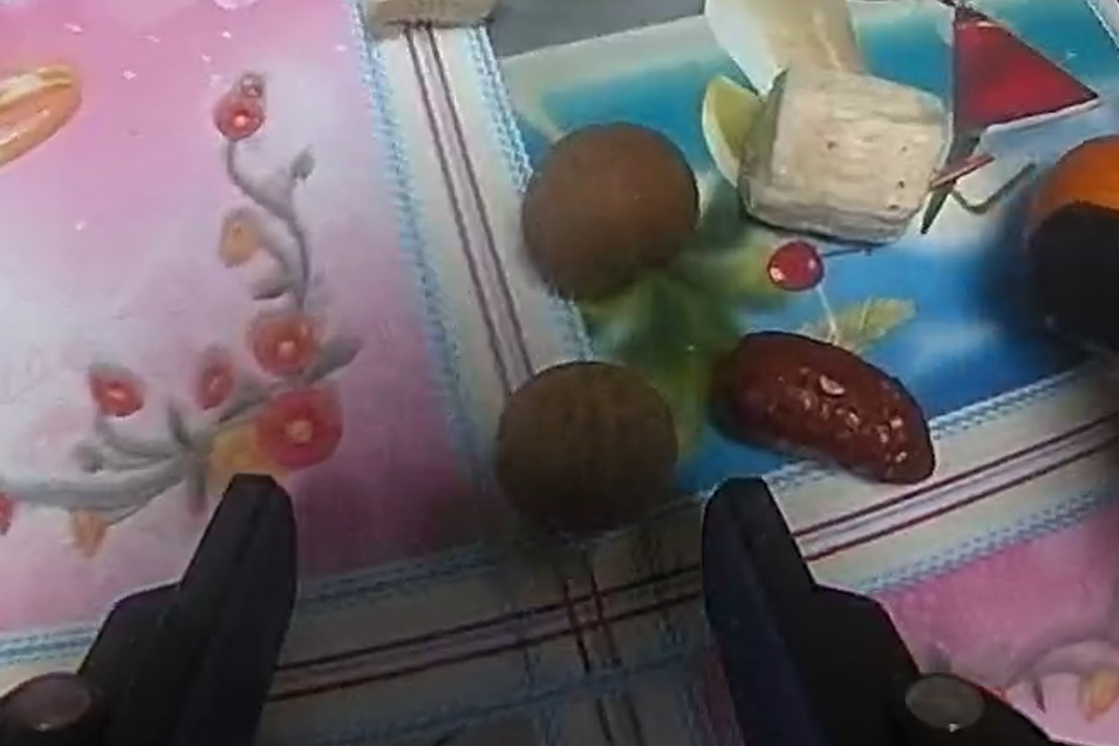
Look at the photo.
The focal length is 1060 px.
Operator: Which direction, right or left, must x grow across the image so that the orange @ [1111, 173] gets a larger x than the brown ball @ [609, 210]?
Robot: right
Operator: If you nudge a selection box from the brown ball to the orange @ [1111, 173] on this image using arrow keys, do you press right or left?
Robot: right
